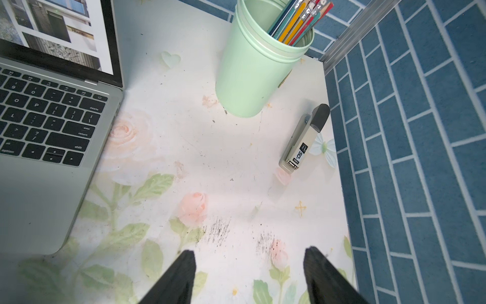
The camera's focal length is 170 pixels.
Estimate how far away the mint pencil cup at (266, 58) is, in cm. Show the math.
Real size ≈ 10.6 cm
Edge pixels: (225, 47), (293, 66)
Size in the image = √((293 - 225)² + (66 - 47)²) = 71 px
Depth = focal length · real size / size in the image = 170 · 10.6 / 71 = 25.4 cm
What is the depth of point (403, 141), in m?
0.335
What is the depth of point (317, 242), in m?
0.326
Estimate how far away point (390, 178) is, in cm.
34.9
